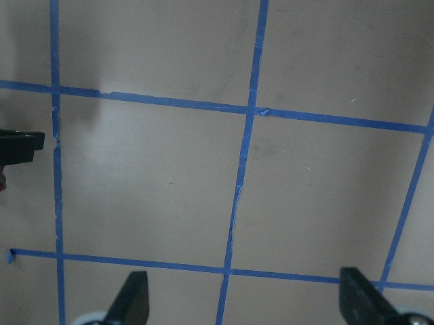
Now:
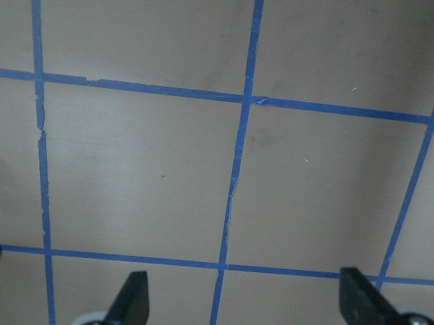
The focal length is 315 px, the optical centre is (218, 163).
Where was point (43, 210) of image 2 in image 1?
[56, 216]
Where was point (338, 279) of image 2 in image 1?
[339, 283]
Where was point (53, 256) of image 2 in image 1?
[65, 260]
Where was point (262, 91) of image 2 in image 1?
[265, 102]
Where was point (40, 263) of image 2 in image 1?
[52, 266]
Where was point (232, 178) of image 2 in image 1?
[237, 185]
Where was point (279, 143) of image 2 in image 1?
[282, 152]
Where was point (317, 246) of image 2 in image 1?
[319, 252]
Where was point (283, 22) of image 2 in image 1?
[284, 38]
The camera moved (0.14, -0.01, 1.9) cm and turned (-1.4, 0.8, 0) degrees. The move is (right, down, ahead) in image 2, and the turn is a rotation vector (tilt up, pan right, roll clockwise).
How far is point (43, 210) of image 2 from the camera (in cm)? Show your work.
In image 1: (56, 216)
Lens distortion: small
Without the rotation = (56, 216) rotated by (1.4, -0.8, 0) degrees = (51, 208)
Parallax in x = 51 - 43 = 8 px, too small to triangulate
Depth by eye: about 41.4 cm
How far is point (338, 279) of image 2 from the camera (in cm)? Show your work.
In image 1: (339, 283)
Lens distortion: small
Without the rotation = (339, 283) rotated by (1.4, -0.8, 0) degrees = (333, 274)
Parallax in x = 333 - 338 = -5 px, too small to triangulate
Depth by eye: about 46.0 cm
